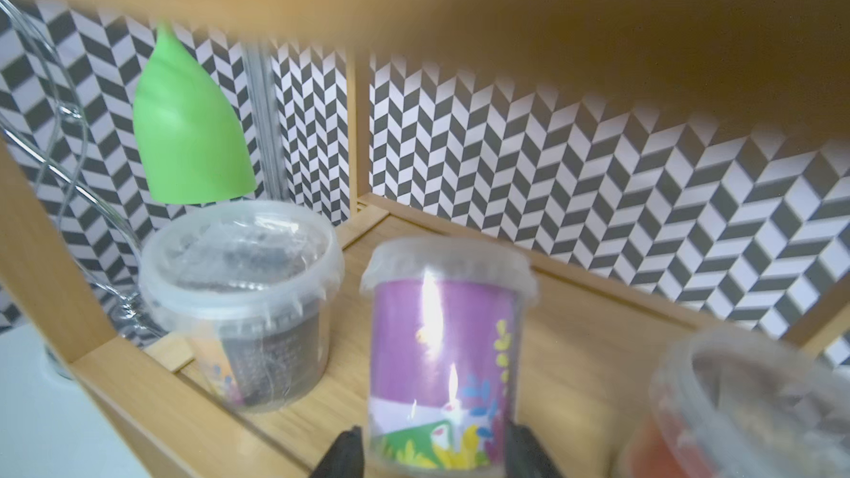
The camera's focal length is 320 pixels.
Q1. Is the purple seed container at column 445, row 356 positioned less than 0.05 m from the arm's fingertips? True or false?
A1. True

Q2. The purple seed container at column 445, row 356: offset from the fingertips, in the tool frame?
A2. 0.008 m right, 0.021 m up, 0.010 m forward

